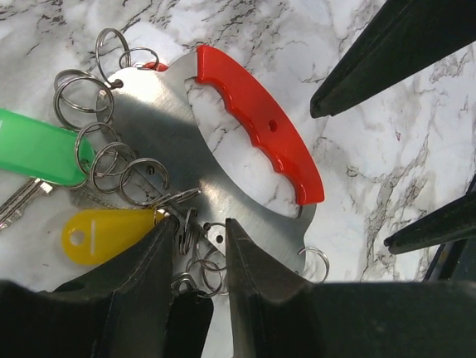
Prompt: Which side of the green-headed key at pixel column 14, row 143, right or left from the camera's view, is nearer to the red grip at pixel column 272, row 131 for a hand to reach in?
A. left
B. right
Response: B

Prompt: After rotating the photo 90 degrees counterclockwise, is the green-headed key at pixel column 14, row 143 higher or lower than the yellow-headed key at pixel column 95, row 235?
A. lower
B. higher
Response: A

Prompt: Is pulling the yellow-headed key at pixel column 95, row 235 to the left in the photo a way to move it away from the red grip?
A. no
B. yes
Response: B

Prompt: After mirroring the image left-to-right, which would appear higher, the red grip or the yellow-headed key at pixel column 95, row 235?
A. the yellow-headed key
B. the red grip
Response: B

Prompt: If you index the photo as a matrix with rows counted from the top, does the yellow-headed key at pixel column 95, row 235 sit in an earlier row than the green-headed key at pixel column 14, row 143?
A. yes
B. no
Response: B

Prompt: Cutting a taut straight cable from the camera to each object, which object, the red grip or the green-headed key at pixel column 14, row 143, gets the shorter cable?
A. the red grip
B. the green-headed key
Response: B

